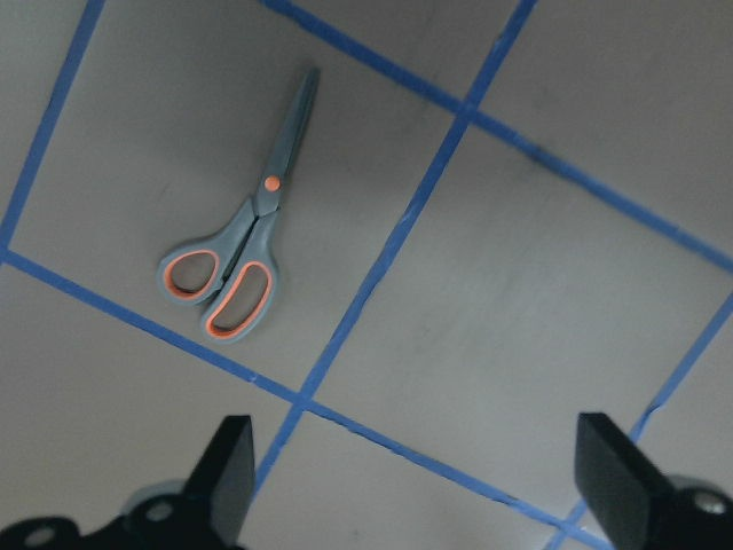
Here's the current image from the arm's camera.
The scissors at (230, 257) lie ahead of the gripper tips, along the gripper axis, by 0.197 meters.
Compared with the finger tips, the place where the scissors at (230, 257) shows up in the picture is higher.
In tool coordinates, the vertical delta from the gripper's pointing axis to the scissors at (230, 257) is 0.050 meters up.
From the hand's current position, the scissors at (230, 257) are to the left.
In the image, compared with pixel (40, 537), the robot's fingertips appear higher.
